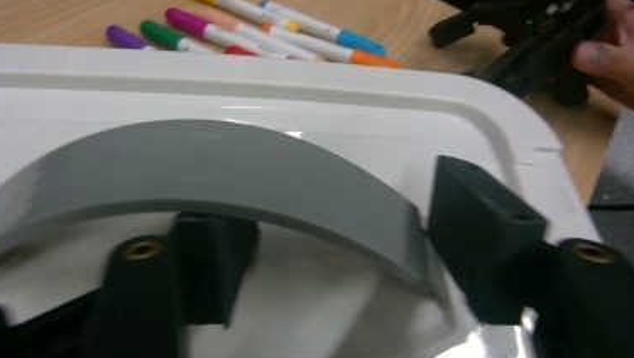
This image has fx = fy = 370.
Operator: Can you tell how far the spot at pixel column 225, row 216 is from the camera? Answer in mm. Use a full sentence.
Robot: The z-distance from the camera to the spot at pixel column 225, row 216 is 75 mm.
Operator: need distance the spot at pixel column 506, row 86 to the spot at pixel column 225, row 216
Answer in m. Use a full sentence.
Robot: The straight-line distance between the spot at pixel column 506, row 86 and the spot at pixel column 225, row 216 is 0.273 m.
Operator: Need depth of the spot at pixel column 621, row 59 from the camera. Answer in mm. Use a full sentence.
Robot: Measured from the camera, the spot at pixel column 621, row 59 is 258 mm away.
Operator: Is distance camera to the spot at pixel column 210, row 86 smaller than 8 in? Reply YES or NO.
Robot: YES
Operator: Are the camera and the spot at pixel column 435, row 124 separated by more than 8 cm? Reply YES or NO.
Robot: YES
